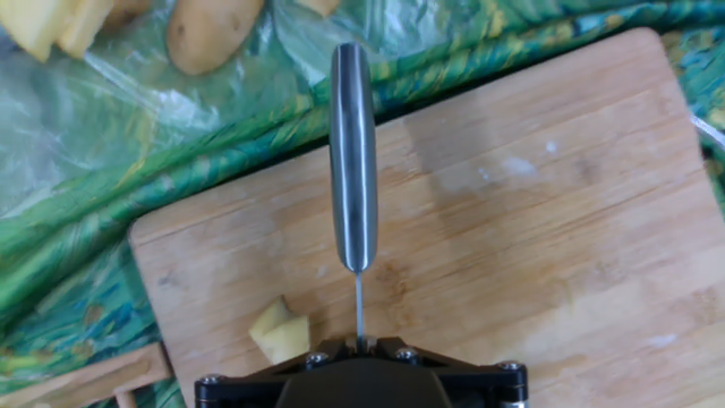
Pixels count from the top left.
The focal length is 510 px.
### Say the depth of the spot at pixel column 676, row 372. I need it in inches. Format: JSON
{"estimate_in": 10.5}

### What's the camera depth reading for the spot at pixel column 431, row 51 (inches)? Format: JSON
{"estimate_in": 11.2}

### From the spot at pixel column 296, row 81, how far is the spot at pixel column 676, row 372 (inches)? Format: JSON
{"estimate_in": 12.1}

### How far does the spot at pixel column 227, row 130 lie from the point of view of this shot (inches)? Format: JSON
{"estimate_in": 10.4}

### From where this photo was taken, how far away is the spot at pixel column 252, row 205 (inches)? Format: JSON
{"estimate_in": 9.7}

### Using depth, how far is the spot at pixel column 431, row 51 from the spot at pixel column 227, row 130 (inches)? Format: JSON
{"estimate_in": 5.8}

